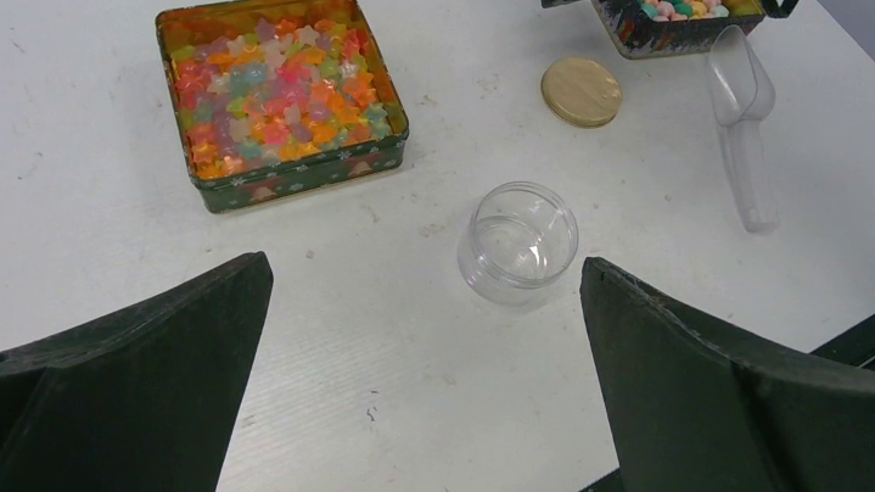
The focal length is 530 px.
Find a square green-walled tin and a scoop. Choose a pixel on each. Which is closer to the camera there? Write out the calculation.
Square green-walled tin: pixel (192, 26), depth: about 45.3 cm
Scoop: pixel (740, 84), depth: about 56.0 cm
Comparison: 45.3 < 56.0
Closer: square green-walled tin
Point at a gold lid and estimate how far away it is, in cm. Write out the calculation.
Pixel: (579, 84)
Edge pixels: (544, 73), (617, 109)
Span in the image = sqrt((617 - 544)^2 + (109 - 73)^2) = 81 px
True span: about 8.2 cm
Distance = focal length * true span / span in the image = 530 * 8.2 / 81 = 53.7 cm
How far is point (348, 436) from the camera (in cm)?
36.4
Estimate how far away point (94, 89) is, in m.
0.448
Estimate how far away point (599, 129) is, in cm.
52.9
